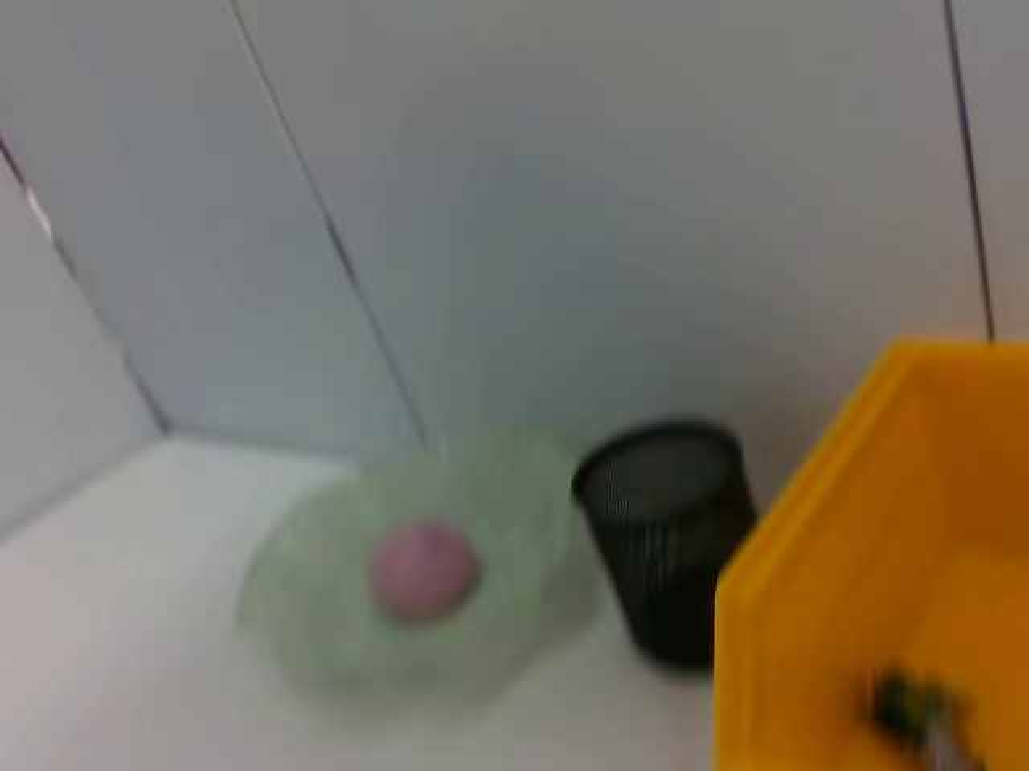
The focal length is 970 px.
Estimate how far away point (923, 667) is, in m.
0.444
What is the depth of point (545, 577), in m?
0.578
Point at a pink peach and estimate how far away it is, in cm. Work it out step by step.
Location: (423, 572)
Edge pixels: (373, 588), (474, 555)
Size in the image = √((474 − 373)² + (588 − 555)²) = 106 px
True size ≈ 6.2 cm
Distance = focal length × true size ÷ size in the image = 970 × 6.2 ÷ 106 = 56.7 cm
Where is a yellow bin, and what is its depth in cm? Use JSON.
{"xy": [852, 627], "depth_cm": 42.5}
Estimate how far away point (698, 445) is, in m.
0.469
